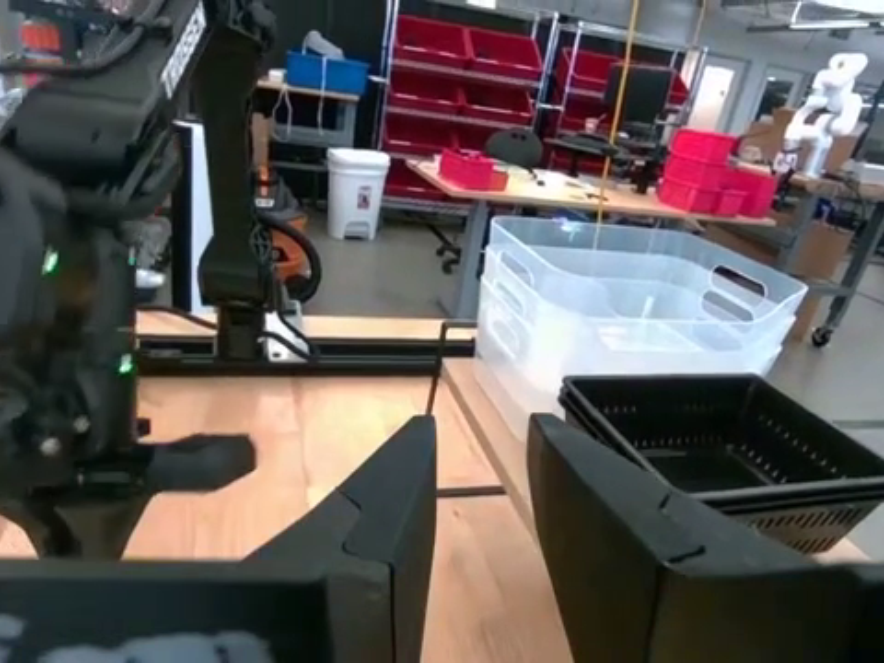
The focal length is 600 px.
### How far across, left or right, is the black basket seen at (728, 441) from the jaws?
Right 19.2 cm

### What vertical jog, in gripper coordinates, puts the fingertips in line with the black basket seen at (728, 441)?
Down 14.8 cm

